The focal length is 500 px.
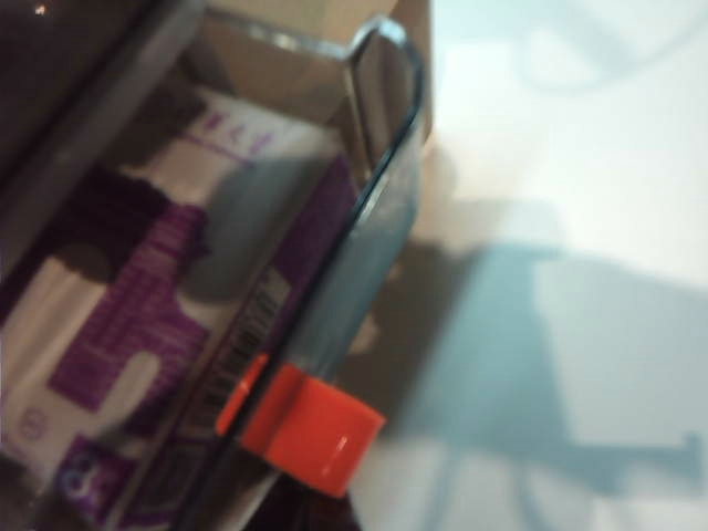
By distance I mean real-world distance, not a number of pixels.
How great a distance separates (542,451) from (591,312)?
0.06 m

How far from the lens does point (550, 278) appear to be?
207mm

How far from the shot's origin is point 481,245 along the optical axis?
0.22 m

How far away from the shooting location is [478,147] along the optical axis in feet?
0.77

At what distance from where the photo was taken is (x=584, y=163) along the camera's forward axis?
0.22 m

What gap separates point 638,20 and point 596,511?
226 mm

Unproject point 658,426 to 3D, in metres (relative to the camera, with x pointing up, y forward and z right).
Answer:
(-0.058, 0.182, 0.107)

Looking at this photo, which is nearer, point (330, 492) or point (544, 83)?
point (330, 492)

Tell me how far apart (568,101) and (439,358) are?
13.6 cm

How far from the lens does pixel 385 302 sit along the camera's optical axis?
0.21 metres

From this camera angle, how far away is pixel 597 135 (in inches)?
8.97

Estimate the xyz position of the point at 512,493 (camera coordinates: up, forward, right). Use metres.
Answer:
(-0.081, 0.181, 0.053)

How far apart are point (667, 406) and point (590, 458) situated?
0.04 m

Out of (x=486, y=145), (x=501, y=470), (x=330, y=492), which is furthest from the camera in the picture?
(x=486, y=145)

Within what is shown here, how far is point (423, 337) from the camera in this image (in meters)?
0.20

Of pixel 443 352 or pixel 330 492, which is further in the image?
pixel 443 352

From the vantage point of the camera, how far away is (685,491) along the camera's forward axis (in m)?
0.17
